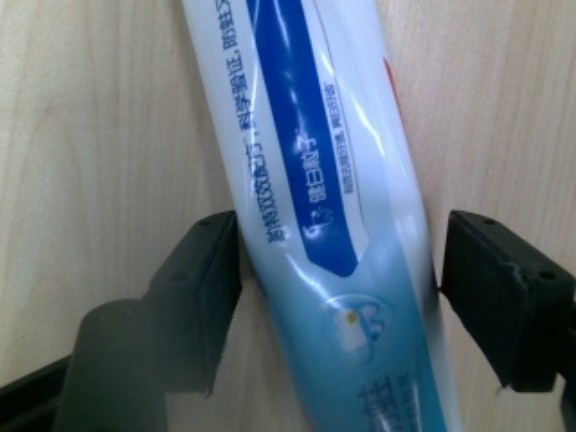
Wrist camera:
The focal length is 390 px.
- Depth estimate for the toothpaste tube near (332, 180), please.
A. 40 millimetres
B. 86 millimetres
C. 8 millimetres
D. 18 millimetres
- B.
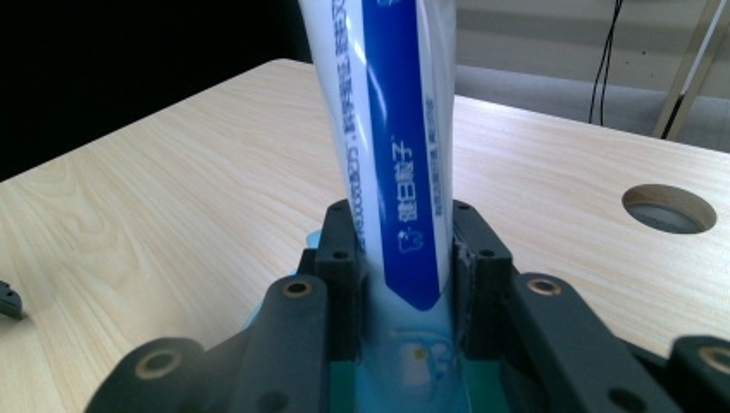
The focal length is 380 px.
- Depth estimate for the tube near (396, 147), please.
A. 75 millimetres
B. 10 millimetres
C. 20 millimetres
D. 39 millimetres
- A.
